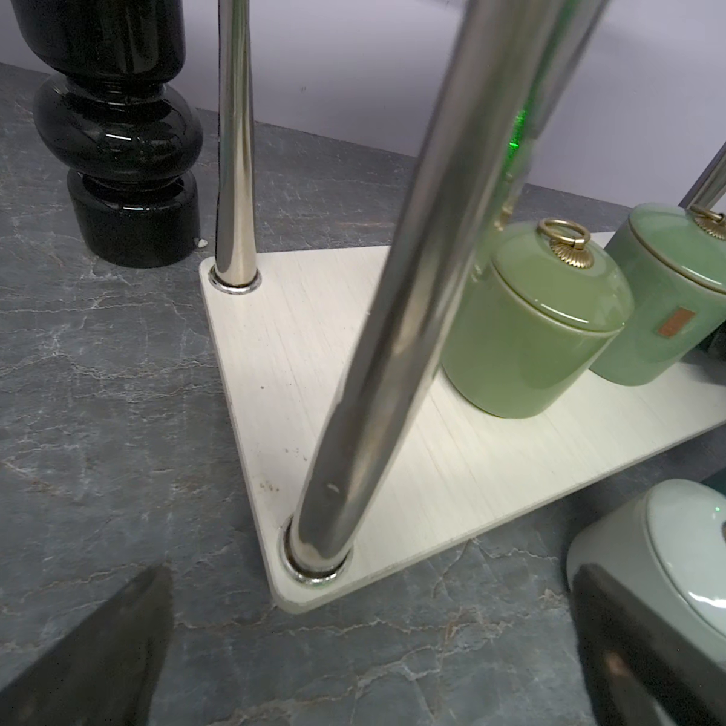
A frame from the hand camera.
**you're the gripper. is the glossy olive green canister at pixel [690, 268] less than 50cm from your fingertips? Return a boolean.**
True

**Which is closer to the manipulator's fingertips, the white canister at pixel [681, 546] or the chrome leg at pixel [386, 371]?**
chrome leg

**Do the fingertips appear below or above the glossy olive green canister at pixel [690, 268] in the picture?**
Below

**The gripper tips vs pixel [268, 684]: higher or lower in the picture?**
Higher

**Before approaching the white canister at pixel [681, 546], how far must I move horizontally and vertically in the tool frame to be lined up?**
14.6cm right, 6.8cm down

